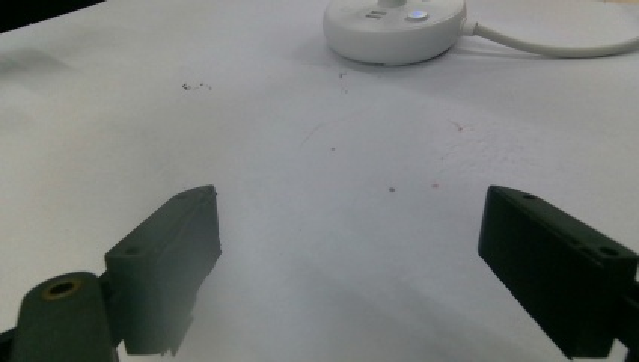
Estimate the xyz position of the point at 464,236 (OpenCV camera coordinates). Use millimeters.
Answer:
(65, 25, 145)

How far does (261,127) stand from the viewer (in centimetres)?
22.1

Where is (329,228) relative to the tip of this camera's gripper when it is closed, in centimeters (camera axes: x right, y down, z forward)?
(-0.4, 1.6, 4.5)

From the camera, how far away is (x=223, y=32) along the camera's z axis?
0.35 metres

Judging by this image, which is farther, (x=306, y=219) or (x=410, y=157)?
(x=410, y=157)

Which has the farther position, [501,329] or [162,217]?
[501,329]

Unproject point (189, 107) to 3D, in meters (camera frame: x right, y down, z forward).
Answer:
(-0.099, -0.056, 0.250)

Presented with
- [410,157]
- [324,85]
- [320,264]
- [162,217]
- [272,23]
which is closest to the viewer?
[162,217]

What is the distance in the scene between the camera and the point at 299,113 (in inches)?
8.94

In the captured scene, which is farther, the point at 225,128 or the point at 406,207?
the point at 225,128

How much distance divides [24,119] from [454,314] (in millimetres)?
342

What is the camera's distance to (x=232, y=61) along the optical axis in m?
0.30

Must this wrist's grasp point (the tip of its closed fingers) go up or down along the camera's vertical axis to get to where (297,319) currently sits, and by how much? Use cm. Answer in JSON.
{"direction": "down", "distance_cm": 4.8}

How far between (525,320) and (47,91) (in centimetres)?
39.6

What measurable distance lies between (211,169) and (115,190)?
59 millimetres

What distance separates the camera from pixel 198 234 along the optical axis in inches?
3.26

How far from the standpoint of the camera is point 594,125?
0.18 m

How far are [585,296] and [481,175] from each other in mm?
116

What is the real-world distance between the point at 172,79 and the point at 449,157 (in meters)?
0.24

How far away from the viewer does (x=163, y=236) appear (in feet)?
0.23

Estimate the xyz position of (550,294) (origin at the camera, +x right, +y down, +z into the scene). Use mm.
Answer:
(48, 24, 68)

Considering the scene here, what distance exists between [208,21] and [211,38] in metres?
0.06

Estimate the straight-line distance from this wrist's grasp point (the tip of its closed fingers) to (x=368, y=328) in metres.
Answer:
0.05

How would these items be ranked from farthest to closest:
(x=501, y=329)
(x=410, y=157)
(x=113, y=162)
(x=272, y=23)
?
(x=272, y=23) > (x=113, y=162) > (x=410, y=157) > (x=501, y=329)

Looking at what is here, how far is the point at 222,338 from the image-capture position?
12.7cm

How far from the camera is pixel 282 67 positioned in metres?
0.28

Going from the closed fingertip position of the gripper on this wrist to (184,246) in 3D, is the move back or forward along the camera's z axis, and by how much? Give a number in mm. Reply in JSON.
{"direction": "back", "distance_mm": 37}
